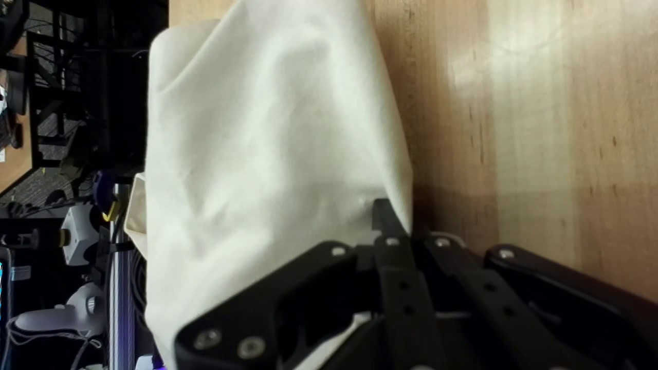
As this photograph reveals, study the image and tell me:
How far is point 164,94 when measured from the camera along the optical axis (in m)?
0.201

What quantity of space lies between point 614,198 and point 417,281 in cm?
8.2

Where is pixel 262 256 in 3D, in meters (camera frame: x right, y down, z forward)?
(-0.030, 0.032, 0.167)

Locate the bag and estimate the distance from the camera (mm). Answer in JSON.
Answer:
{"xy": [288, 134], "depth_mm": 174}

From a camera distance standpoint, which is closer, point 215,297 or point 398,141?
point 398,141

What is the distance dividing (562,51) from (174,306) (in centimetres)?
20.7

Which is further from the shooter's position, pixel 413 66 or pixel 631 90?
pixel 413 66

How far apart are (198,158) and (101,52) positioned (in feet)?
9.417

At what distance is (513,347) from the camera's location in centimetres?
7.5

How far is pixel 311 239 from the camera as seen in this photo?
0.168 metres

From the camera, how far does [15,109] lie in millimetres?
2020

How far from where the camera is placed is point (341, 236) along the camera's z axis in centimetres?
16.8

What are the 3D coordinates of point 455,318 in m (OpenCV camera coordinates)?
(0.031, 0.034, 0.094)

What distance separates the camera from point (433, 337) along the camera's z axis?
3.00 inches

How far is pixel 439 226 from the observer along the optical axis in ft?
0.542

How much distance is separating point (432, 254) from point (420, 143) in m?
0.065

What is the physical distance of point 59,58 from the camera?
2965 mm

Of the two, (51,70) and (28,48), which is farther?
(51,70)
